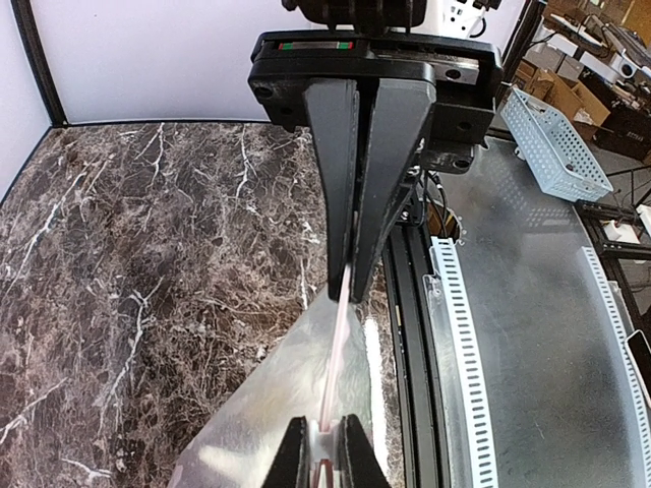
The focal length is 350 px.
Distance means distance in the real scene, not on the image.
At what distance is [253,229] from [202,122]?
295 millimetres

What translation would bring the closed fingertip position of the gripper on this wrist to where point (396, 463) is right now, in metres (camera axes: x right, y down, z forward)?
(0.090, 0.198, 0.252)

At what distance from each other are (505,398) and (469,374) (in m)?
0.066

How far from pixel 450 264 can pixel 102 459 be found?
1.800 ft

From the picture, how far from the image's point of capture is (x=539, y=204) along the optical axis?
24.72 inches

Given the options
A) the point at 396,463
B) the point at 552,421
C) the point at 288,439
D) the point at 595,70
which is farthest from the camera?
the point at 595,70

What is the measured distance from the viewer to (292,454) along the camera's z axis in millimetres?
70

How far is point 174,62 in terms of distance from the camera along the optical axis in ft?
1.964

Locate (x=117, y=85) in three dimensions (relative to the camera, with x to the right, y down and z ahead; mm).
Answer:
(-437, -349, 624)

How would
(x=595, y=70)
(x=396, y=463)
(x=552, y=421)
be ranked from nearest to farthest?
(x=396, y=463)
(x=552, y=421)
(x=595, y=70)

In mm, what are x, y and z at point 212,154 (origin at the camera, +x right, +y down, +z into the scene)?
(-188, -164, 595)

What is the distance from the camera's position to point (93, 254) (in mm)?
450

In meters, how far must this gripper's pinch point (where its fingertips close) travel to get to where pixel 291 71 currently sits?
0.122

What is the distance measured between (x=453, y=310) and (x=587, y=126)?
10.048 ft

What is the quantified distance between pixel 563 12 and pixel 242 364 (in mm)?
4844

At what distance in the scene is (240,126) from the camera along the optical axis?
2.131 feet

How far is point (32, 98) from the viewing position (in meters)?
0.548

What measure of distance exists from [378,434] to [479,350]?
186 mm

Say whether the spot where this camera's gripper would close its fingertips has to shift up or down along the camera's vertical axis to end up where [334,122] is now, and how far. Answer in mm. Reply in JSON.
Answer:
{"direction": "up", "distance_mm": 96}

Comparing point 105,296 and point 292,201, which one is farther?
point 292,201

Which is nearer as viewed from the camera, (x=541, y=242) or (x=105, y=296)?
(x=105, y=296)

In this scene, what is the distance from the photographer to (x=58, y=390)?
33.3 cm

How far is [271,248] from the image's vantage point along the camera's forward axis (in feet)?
1.624

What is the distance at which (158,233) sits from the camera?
0.487 m

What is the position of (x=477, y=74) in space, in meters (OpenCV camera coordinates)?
(0.060, -0.064, 0.111)

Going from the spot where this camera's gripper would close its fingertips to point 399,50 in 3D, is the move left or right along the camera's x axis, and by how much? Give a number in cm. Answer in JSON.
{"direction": "right", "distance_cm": 2.9}

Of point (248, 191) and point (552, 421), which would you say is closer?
point (552, 421)
